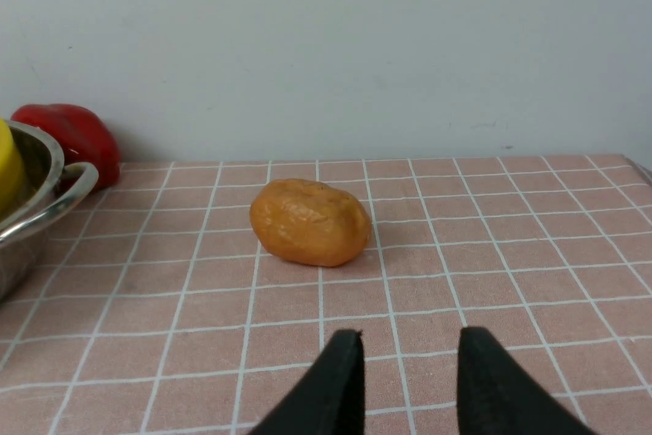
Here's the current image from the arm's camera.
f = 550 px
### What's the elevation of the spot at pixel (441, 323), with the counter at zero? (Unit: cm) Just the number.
0.0

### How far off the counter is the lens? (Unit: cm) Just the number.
26.0

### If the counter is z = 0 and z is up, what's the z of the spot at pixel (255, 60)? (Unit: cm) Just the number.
10.1

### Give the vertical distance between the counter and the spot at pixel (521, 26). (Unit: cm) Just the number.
13.1

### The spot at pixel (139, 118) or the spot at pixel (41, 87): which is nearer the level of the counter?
spot at pixel (139, 118)

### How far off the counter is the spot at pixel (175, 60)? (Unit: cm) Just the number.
10.1

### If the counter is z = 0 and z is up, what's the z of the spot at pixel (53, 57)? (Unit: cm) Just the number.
10.5

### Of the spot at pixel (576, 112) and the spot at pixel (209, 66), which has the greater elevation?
spot at pixel (209, 66)

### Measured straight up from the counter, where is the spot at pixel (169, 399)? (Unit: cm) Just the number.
0.0

